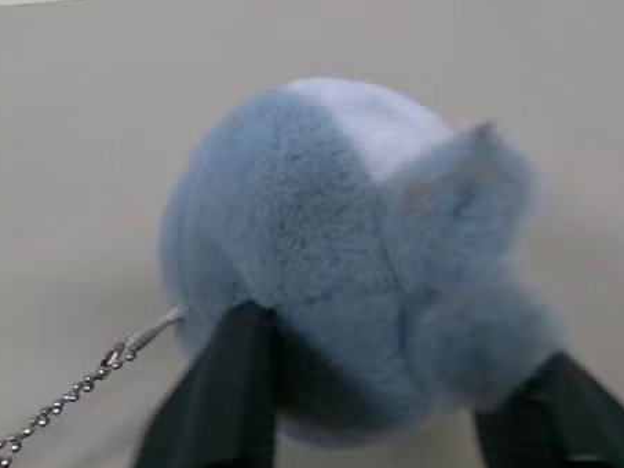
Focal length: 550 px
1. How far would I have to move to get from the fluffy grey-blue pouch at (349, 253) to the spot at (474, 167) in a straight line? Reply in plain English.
Taking depth into account, the fluffy grey-blue pouch at (349, 253) and the spot at (474, 167) are 2.1 centimetres apart.
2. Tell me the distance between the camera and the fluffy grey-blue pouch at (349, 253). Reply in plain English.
The camera's distance to the fluffy grey-blue pouch at (349, 253) comes out to 7.8 centimetres.
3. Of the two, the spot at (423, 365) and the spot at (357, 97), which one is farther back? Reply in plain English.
Checking the spot at (423, 365) against the spot at (357, 97), the farther from the camera turns out to be the spot at (357, 97).
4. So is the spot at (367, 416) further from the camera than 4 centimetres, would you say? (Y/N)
Y
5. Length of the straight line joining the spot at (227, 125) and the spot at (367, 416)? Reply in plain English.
The distance from the spot at (227, 125) to the spot at (367, 416) is 5.5 centimetres.
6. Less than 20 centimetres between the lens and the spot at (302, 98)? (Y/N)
Y
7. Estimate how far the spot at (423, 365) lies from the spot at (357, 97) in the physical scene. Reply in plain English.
A straight line from the spot at (357, 97) to the spot at (423, 365) would be 4.9 centimetres long.
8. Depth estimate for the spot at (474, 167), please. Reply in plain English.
Relative to the camera, the spot at (474, 167) sits at a depth of 6.8 centimetres.
